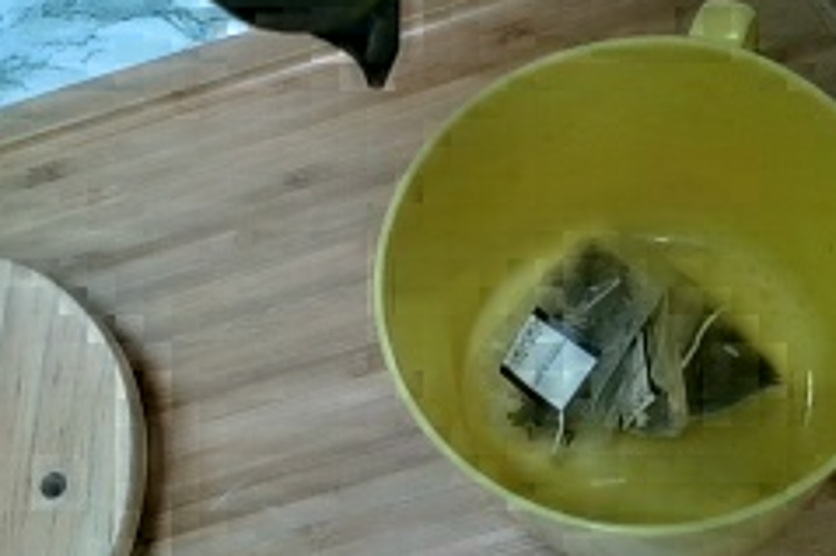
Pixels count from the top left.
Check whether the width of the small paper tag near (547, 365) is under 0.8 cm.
No
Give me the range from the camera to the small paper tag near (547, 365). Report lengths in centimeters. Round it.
Maybe 27 cm.
